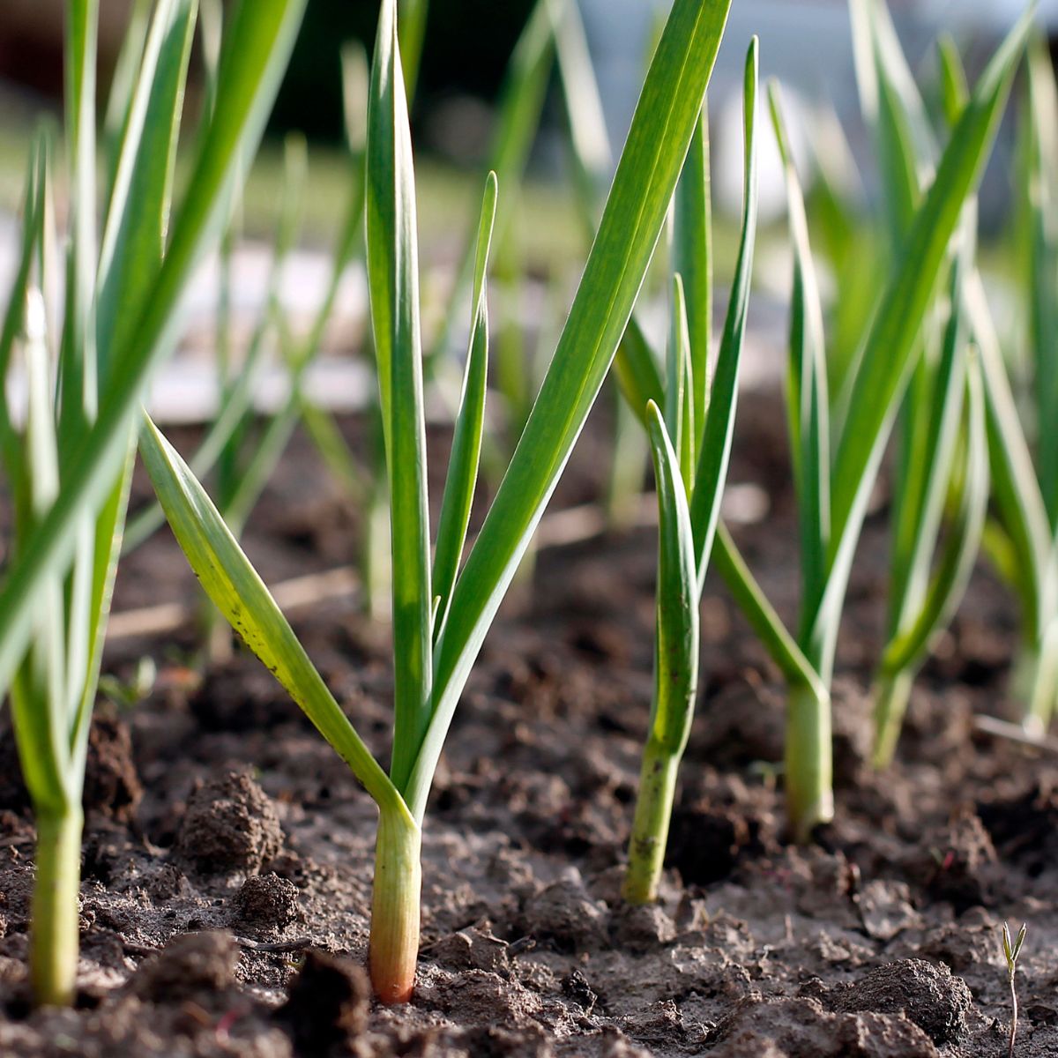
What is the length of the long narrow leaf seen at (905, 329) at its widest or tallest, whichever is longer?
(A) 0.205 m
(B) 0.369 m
A
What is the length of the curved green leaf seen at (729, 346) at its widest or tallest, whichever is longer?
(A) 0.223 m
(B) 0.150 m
B
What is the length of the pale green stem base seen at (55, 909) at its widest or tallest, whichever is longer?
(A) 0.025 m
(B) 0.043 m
B
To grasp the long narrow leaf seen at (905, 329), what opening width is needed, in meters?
0.012 m
